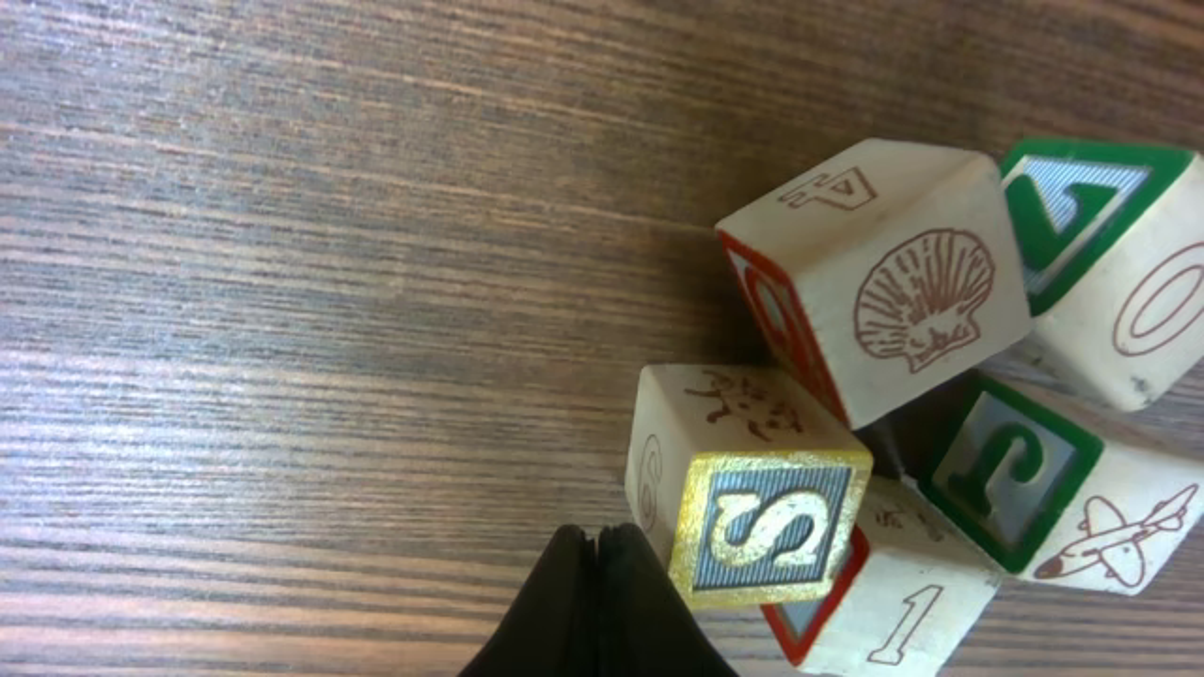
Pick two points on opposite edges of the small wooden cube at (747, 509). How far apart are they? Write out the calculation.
Physical span: about 3.9 cm
Edge pixels: (744, 604), (752, 369)
Span in the image = sqrt((752 - 744)^2 + (604 - 369)^2) = 235 px
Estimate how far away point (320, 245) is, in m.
0.10
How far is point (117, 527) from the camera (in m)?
0.11
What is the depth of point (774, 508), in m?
0.09
